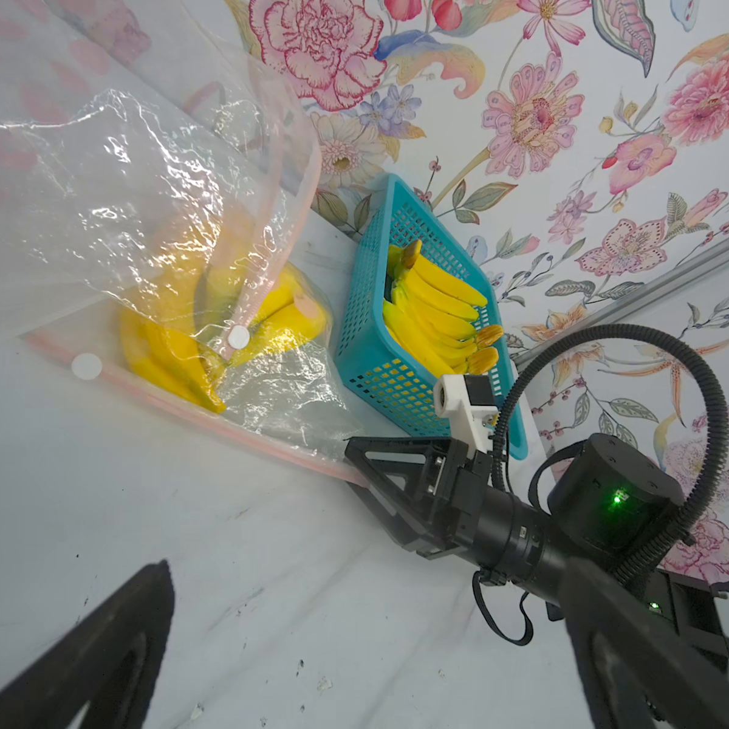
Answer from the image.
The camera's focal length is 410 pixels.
For this image, determine the depth of the teal basket at (384, 375). Use cm.
approx. 41.9 cm
Left or right: which way must the jaws travel to line up with the teal basket at (384, 375)?
right
